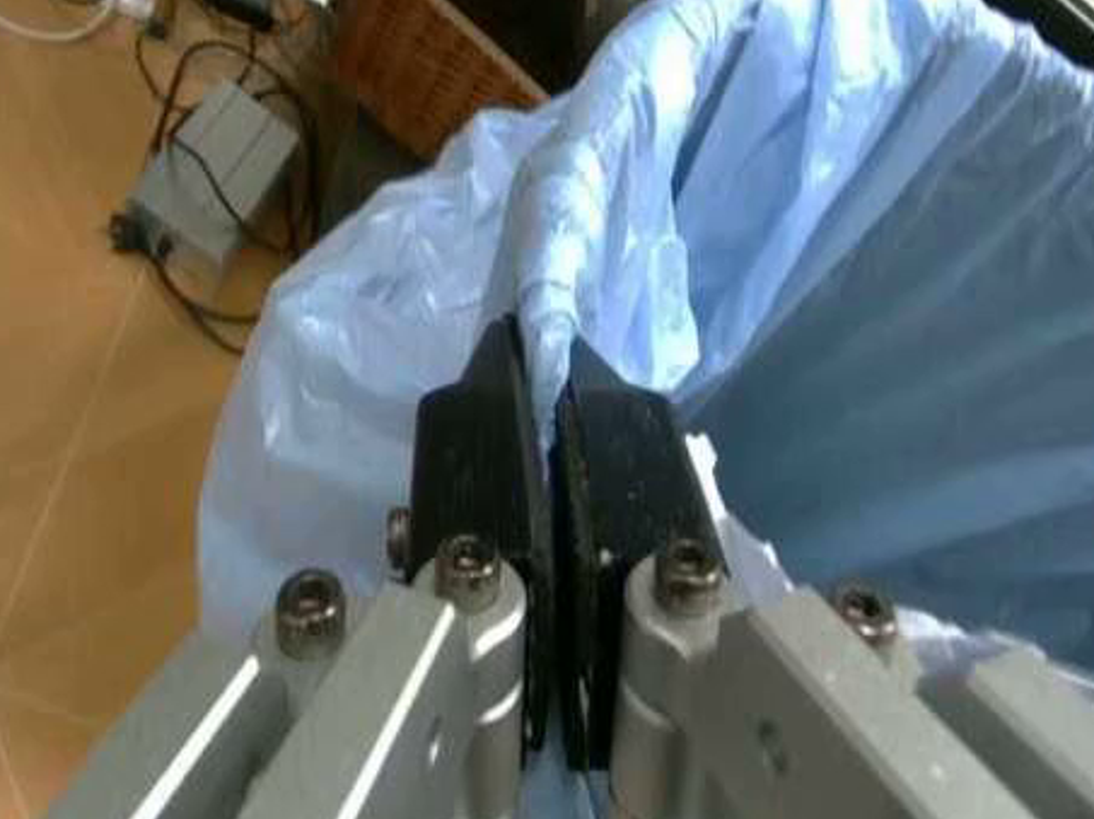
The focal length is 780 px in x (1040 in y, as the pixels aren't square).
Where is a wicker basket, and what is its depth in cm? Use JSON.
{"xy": [421, 68], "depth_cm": 106.4}
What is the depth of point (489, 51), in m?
1.034
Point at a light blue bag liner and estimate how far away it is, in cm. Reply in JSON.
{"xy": [899, 250], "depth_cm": 20.9}
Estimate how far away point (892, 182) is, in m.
0.198
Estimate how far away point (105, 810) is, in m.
0.065
